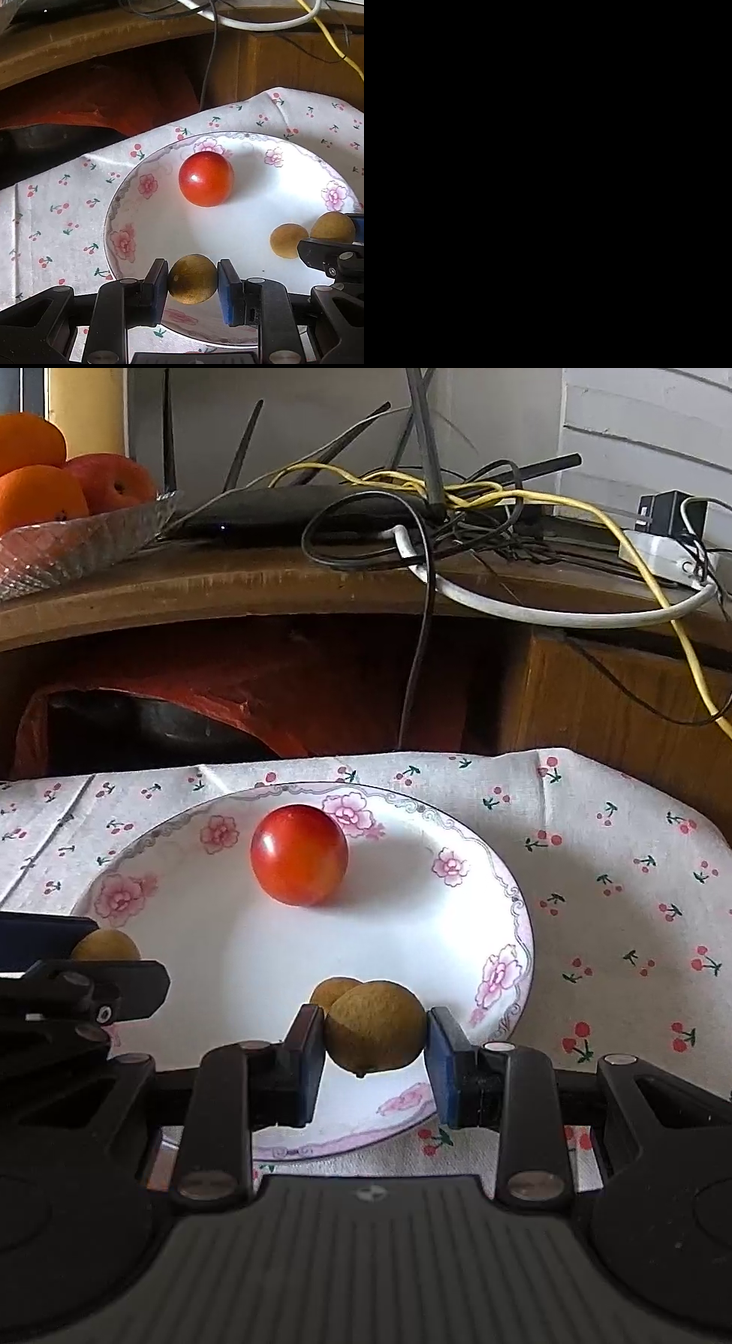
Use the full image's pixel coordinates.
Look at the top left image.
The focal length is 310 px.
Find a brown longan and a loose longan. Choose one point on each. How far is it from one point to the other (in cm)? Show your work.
Brown longan: at (193, 285), depth ≈ 13.9 cm
Loose longan: at (288, 241), depth ≈ 19.9 cm
Offset across the image ≈ 6.4 cm
Depth offset = 19.9 − 13.9 = 6.0 cm
Total distance = √(offset across the image² + depth offset²) = √(6.4² + 6.0²) = 8.8 cm
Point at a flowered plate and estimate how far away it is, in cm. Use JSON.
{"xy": [135, 214], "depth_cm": 22.9}
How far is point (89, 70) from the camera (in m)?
0.345
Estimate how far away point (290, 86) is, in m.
0.338
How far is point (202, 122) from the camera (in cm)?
30.4
